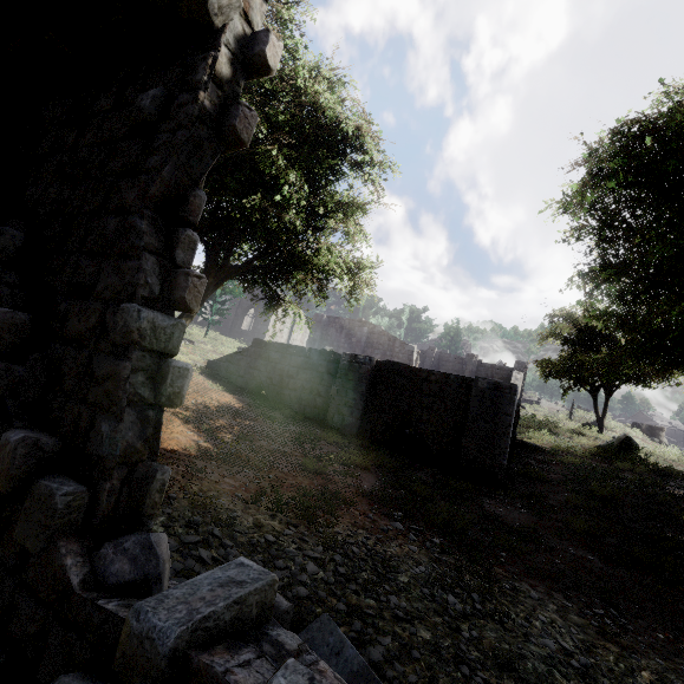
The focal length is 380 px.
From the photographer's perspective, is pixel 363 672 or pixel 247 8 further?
pixel 247 8

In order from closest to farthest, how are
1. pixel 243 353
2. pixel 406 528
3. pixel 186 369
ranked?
pixel 186 369 → pixel 406 528 → pixel 243 353

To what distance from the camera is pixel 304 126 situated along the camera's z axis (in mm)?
9366

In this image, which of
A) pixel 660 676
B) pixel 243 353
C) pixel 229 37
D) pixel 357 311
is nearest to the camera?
pixel 229 37

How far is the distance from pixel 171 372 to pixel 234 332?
133 feet

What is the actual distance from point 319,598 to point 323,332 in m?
34.7

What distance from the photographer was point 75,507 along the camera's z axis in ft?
8.42

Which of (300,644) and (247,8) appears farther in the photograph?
(247,8)

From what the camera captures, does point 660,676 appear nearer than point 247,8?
No

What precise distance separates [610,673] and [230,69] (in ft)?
26.1

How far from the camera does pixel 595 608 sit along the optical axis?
5953mm

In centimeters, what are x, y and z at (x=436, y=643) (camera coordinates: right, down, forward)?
(108, 342, 436)

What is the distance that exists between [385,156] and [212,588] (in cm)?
1012

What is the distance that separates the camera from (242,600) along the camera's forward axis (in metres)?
2.17

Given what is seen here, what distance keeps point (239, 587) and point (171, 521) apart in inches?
135

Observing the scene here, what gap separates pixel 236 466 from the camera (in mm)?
7869

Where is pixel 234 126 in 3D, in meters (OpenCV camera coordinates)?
(-0.99, -1.99, 3.47)

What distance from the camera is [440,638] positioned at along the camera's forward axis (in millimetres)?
4457

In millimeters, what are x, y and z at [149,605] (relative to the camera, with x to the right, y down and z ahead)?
(-970, 1329, 1955)

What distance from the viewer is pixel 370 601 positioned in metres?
4.78

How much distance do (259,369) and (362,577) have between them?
39.9 feet

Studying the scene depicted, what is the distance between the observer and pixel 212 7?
3313 mm

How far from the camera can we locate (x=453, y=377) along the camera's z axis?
13.1m
